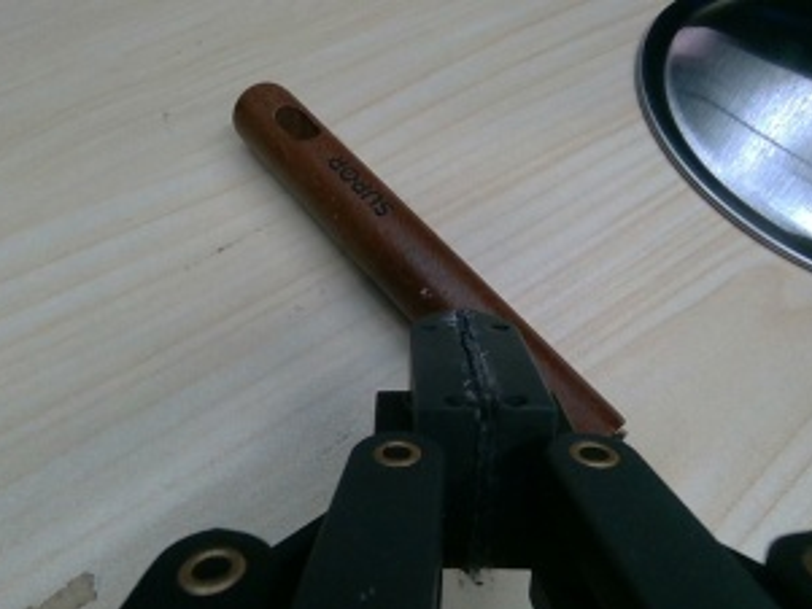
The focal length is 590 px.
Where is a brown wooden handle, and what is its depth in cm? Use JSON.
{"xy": [392, 246], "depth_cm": 13.2}
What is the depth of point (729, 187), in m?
0.164
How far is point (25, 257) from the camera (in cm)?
14.3
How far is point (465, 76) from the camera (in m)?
0.184
